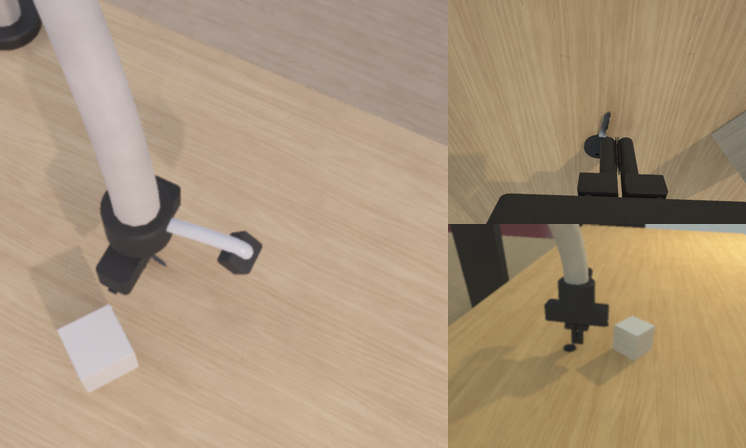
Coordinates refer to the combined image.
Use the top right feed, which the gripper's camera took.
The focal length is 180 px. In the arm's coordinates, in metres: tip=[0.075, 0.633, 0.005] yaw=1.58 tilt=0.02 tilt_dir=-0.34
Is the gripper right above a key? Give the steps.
Key: pixel (595, 139)
Going straight down, the gripper lands at: (616, 135)
Gap right in the image ≈ -0.016 m
Gap up in the image ≈ -0.003 m
Image right, in the arm's axes = (cos(yaw), sin(yaw)) = (cos(1.58), sin(1.58)) = (-0.009, 1.000)
Image up, in the arm's axes = (-sin(yaw), cos(yaw)) = (-1.000, -0.009)
Move = gap right * image right + gap up * image up = -0.016 * (-0.009, 1.000) + (-0.003) * (-1.000, -0.009) = (0.003, -0.016) m
Target = tip + move = (0.075, 0.633) + (0.003, -0.016) = (0.078, 0.617) m
Distance to move = sqrt(0.003^2 + (-0.016)^2) = 0.016 m
Lined up (within 0.02 m)? 0.016 < 0.02, so yes
